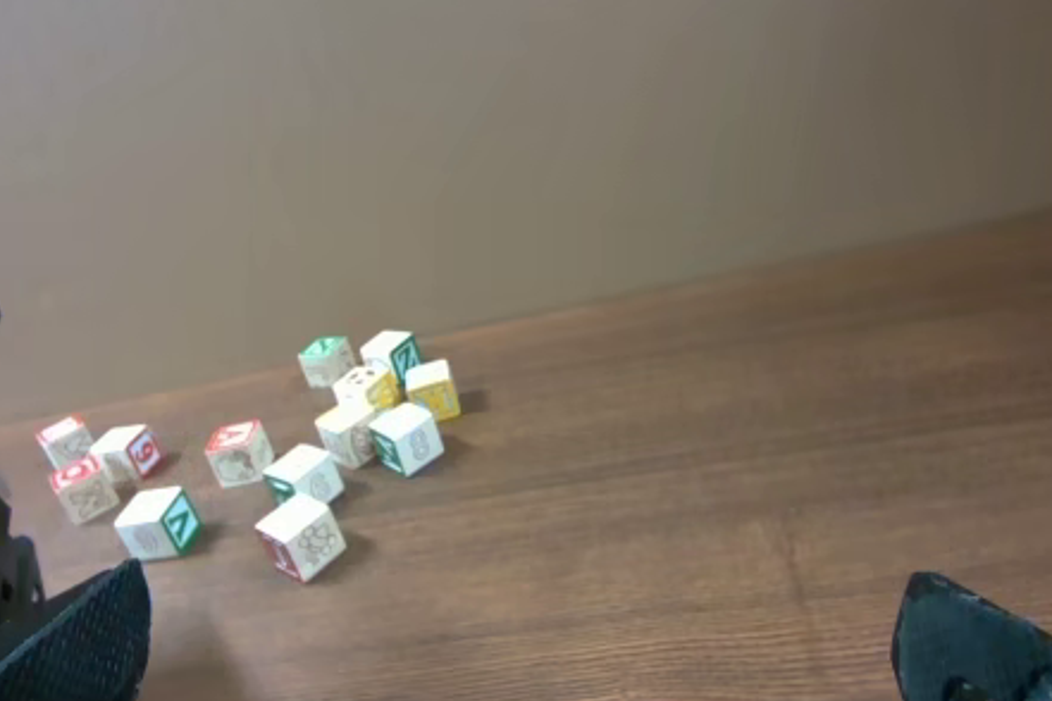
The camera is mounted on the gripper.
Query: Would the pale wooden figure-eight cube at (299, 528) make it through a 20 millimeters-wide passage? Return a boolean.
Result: False
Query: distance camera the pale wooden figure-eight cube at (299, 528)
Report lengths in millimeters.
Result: 396
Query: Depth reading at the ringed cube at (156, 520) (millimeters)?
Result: 437
